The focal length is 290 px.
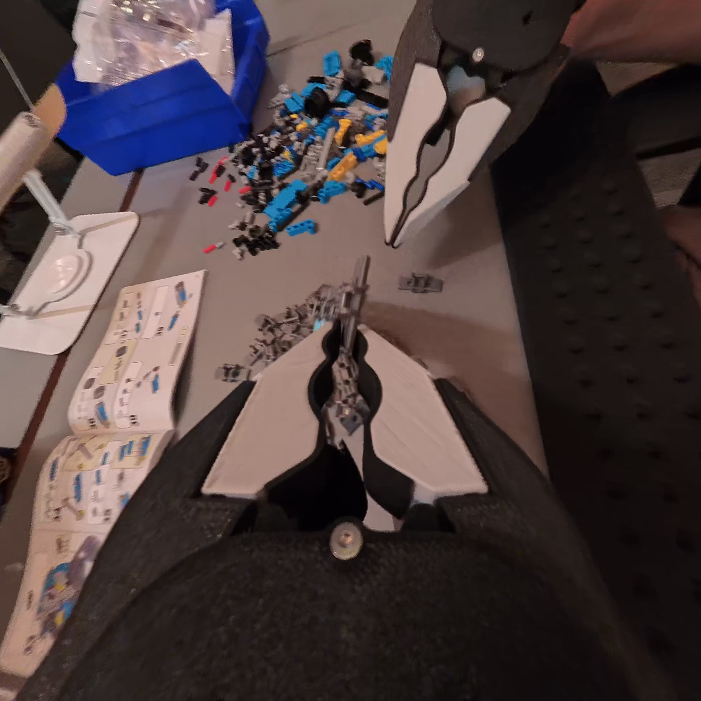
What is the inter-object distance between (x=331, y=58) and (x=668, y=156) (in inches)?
33.81

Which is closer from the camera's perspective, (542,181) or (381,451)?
(381,451)

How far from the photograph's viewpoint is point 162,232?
40.3cm

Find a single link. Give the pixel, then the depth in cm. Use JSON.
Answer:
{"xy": [420, 282], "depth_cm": 26.5}

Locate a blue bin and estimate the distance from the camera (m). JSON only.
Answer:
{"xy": [159, 110], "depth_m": 0.385}

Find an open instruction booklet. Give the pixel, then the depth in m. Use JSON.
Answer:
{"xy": [133, 360], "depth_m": 0.316}

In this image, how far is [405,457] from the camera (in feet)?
0.23

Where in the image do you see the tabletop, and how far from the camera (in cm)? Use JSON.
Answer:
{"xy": [455, 242], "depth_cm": 27.1}

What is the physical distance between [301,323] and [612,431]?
0.24 m

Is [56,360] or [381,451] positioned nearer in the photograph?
[381,451]

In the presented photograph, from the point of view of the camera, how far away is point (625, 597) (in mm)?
147

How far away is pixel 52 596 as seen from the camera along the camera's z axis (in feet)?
0.81

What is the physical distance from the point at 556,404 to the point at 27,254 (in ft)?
8.79

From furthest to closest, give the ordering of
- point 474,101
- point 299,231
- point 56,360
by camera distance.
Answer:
point 56,360 > point 299,231 > point 474,101

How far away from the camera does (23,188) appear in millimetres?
1946

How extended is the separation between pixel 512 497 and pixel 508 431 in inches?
6.45

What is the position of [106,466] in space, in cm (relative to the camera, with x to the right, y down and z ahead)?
(-21.8, 10.4, 26.4)

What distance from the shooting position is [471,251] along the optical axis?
0.866 feet

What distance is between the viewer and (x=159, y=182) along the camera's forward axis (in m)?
0.45

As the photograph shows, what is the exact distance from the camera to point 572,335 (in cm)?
19.8

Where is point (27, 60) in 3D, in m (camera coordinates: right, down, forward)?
(-0.338, -0.304, 0.308)
